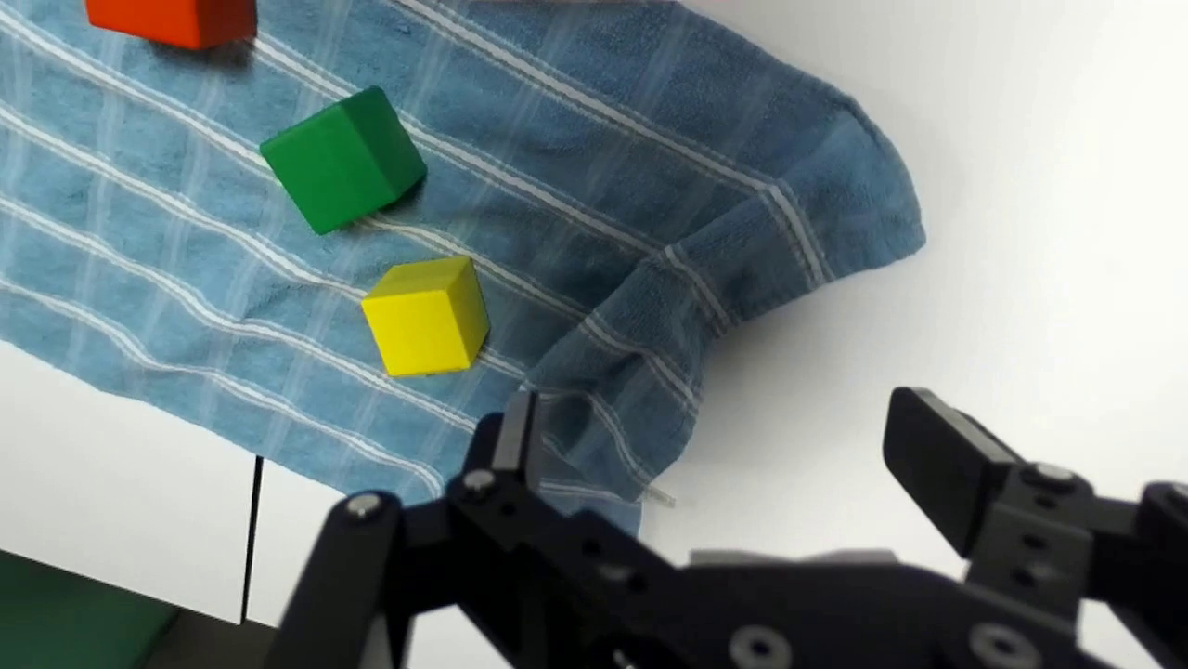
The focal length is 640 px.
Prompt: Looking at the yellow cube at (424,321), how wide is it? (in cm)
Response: 6.6 centimetres

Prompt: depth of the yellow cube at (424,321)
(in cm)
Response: 34.2 centimetres

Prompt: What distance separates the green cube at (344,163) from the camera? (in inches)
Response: 11.9 inches

